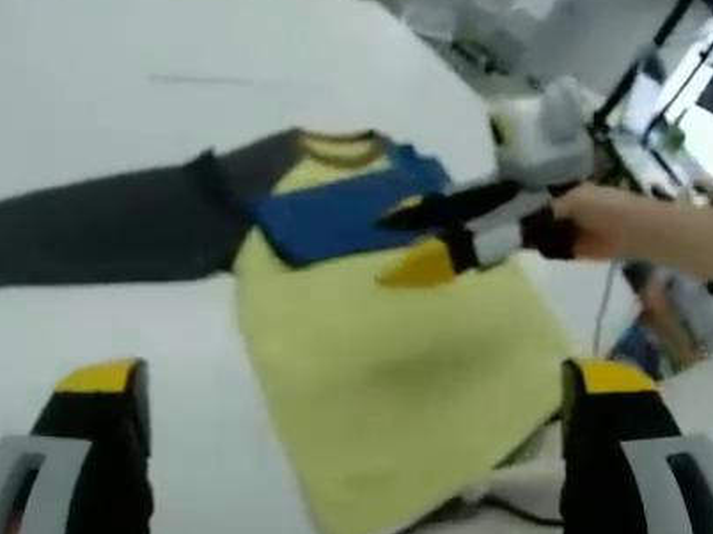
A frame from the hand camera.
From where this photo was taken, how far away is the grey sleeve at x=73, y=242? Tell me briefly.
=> Seen from the camera, the grey sleeve at x=73, y=242 lies at a depth of 25.9 cm.
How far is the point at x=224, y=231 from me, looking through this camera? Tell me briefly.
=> The point at x=224, y=231 has a depth from the camera of 33.6 cm.
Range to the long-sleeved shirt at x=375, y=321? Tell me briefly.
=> The distance from the camera to the long-sleeved shirt at x=375, y=321 is 35.0 cm.
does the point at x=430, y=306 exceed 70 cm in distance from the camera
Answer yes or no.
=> no
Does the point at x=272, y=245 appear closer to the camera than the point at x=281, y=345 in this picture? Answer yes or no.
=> no
